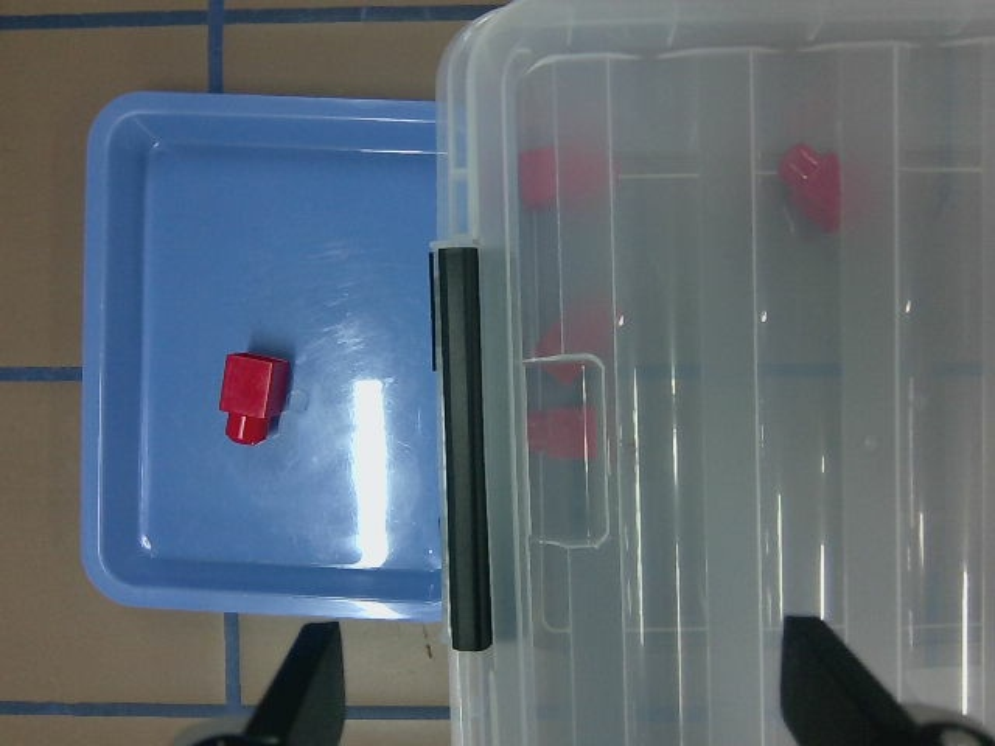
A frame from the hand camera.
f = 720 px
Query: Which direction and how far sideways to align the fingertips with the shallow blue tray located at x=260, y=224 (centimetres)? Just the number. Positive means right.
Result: -17.7
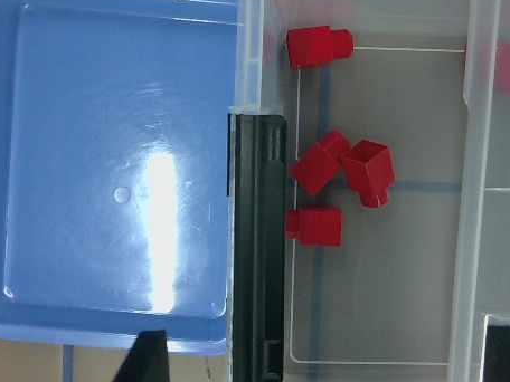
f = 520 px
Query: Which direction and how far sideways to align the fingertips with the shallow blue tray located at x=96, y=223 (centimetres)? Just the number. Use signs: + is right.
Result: -19.2
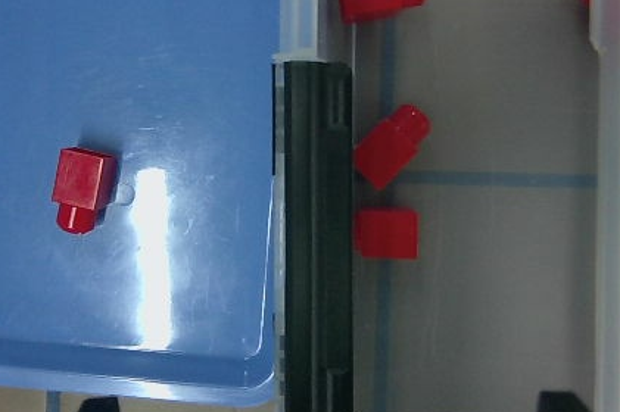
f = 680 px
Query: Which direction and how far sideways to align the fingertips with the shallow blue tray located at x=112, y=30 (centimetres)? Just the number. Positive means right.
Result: -12.1
